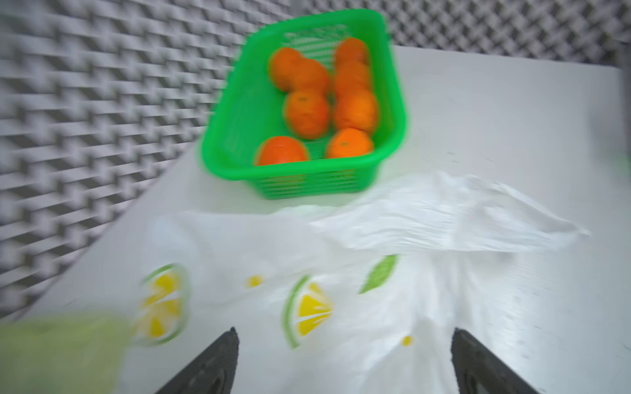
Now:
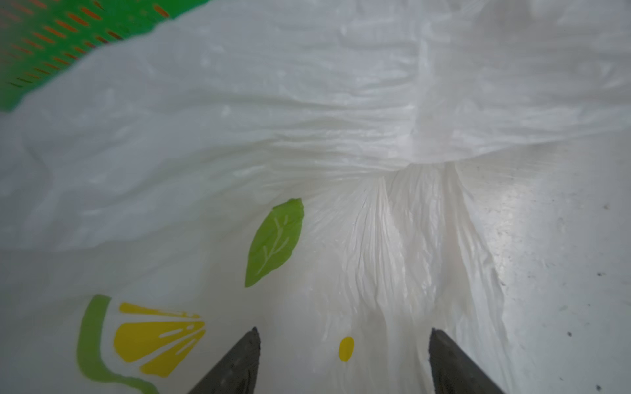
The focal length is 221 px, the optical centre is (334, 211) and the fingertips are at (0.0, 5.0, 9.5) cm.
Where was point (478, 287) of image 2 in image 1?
[476, 313]
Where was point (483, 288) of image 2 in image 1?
[479, 315]
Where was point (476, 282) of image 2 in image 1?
[475, 310]
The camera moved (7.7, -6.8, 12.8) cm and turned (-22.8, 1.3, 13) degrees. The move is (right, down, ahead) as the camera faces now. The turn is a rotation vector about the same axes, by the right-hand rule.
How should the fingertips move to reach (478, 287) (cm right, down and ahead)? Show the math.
In image 1: (476, 313)
Lens distortion: small, but non-square pixels can throw off triangulation
Depth ≈ 12.1 cm
Right of the camera ≈ 7.8 cm
Down from the camera ≈ 3.9 cm
Offset = (right, down, depth) - fingertips = (7.8, 3.9, 12.1) - (0.0, 5.0, 9.5) = (7.8, -1.1, 2.6) cm
Between the fingers? no
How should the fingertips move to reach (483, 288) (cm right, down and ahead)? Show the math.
In image 1: (479, 315)
Lens distortion: small, but non-square pixels can throw off triangulation
Depth ≈ 12.1 cm
Right of the camera ≈ 8.1 cm
Down from the camera ≈ 3.9 cm
Offset = (right, down, depth) - fingertips = (8.1, 3.9, 12.1) - (0.0, 5.0, 9.5) = (8.1, -1.1, 2.6) cm
Between the fingers? no
